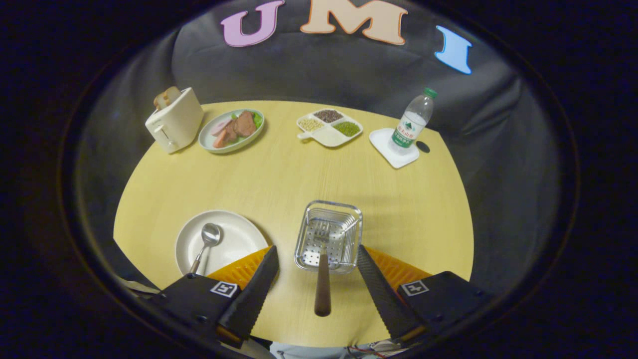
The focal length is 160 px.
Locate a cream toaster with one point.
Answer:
(175, 122)

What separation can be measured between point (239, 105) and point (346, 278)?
702mm

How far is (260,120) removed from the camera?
1.346ft

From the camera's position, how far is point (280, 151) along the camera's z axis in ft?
1.240

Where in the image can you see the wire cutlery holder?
(329, 236)

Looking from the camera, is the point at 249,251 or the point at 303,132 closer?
the point at 249,251

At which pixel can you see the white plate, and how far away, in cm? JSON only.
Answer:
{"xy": [239, 239], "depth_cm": 25.4}

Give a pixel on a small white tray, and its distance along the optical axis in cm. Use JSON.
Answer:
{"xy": [387, 149], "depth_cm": 39.6}

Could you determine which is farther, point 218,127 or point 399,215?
point 218,127

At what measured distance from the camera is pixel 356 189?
13.38 inches

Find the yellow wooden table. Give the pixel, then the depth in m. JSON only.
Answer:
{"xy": [279, 174], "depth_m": 0.345}

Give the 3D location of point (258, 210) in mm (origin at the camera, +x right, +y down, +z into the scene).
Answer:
(-124, 56, 302)

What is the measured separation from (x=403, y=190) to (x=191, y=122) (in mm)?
655

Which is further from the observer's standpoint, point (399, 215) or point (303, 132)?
point (303, 132)

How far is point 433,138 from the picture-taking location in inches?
17.93

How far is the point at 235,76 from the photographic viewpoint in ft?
1.447

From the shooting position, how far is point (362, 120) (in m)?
0.467

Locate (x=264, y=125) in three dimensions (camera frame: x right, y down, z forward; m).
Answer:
(-0.171, -0.205, 0.432)

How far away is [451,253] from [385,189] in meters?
0.262

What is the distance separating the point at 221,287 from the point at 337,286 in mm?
234

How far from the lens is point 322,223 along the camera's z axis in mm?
285

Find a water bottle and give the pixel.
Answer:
[413,122]

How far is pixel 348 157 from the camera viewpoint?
0.381 meters
